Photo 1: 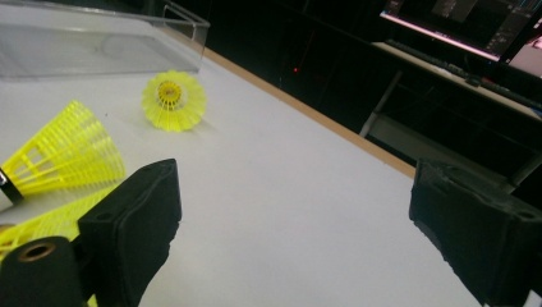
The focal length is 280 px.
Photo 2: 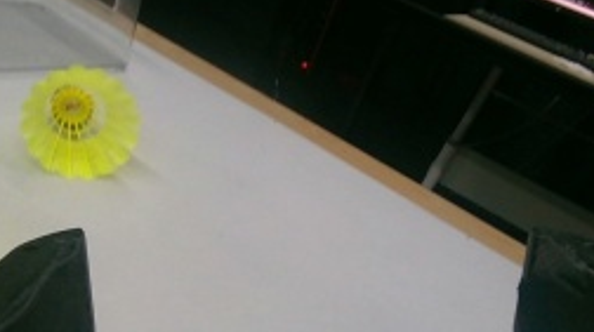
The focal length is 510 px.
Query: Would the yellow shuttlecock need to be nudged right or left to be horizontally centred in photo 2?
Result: right
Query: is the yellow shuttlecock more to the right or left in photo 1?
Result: left
